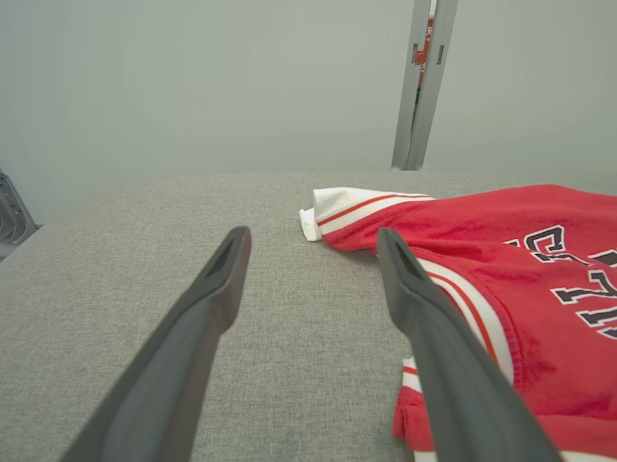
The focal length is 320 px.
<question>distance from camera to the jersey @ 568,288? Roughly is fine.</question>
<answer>21 centimeters.</answer>
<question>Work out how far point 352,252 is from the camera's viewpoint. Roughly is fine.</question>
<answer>28 centimeters.</answer>
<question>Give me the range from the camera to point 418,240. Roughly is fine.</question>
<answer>24 centimeters.</answer>
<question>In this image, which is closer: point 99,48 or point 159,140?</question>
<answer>Point 99,48.</answer>
